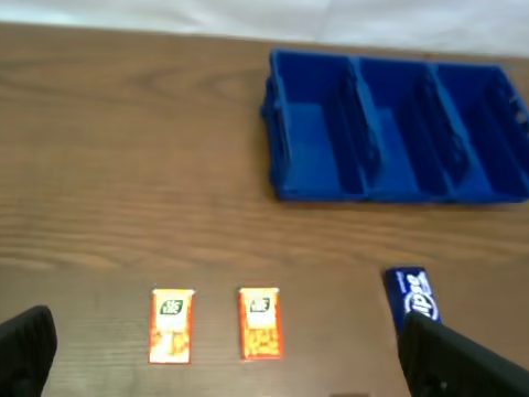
Please estimate how far the tray located at (405,181) lies ahead of the gripper tips along its pointing axis. Answer in m. Just the number. 0.343
In this wrist-cam shot, is the tray located at (405,181) on the left or the right side of the fingers? right
